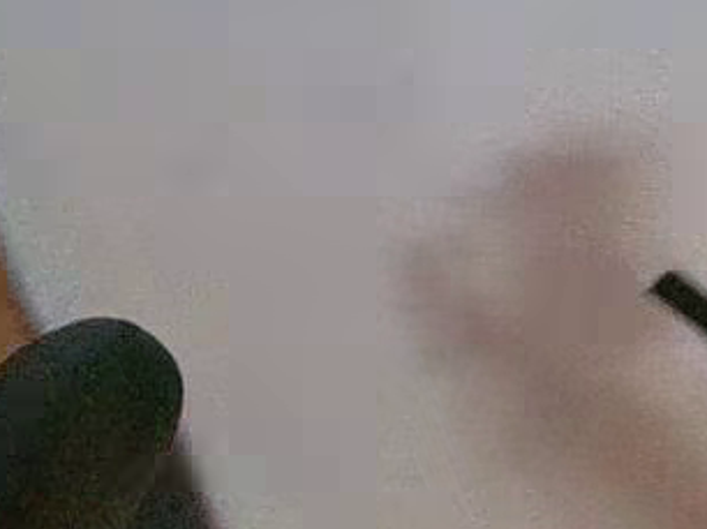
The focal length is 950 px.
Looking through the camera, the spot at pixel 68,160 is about 19 in away.
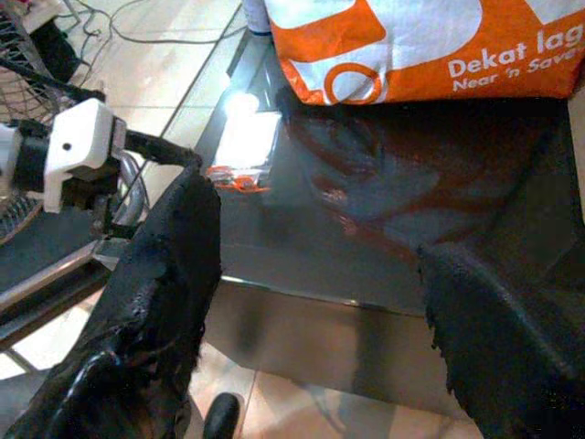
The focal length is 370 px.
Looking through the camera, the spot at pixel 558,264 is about 10 in away.
